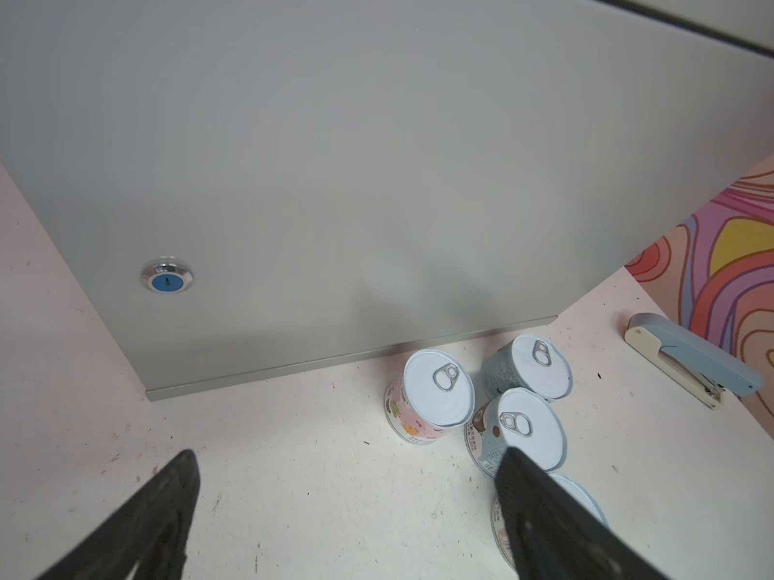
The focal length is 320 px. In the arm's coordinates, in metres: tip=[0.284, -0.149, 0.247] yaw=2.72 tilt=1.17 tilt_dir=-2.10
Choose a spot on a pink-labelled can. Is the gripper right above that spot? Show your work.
Pink-labelled can: pixel (430, 397)
Going straight down, the gripper lands at: (270, 538)
Offset right in the image ≈ 0.132 m
Offset up in the image ≈ 0.101 m
Image right, in the arm's axes = (cos(yaw), sin(yaw)) = (cos(2.72), sin(2.72)) = (-0.912, 0.409)
Image up, in the arm's axes = (-sin(yaw), cos(yaw)) = (-0.409, -0.912)
Move = offset right × image right + offset up × image up = 0.132 × (-0.912, 0.409) + 0.101 × (-0.409, -0.912) = (-0.162, -0.038) m
Target = tip + move = (0.284, -0.149) + (-0.162, -0.038) = (0.122, -0.187) m
Length of the move = √((-0.162)² + (-0.038)²) = 0.166 m
Lined up (within 0.02 m)? 0.166 ≥ 0.02, so no
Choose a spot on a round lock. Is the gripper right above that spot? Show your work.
Round lock: pixel (167, 278)
Going straight down, the gripper lands at: (270, 538)
Offset right in the image ≈ -0.089 m
Offset up in the image ≈ 0.100 m
Image right, in the arm's axes = (cos(yaw), sin(yaw)) = (cos(2.72), sin(2.72)) = (-0.912, 0.409)
Image up, in the arm's axes = (-sin(yaw), cos(yaw)) = (-0.409, -0.912)
Move = offset right × image right + offset up × image up = -0.089 × (-0.912, 0.409) + 0.100 × (-0.409, -0.912) = (0.040, -0.128) m
Target = tip + move = (0.284, -0.149) + (0.040, -0.128) = (0.324, -0.277) m
Length of the move = √(0.040² + (-0.128)²) = 0.134 m
Lined up (within 0.02 m)? 0.134 ≥ 0.02, so no
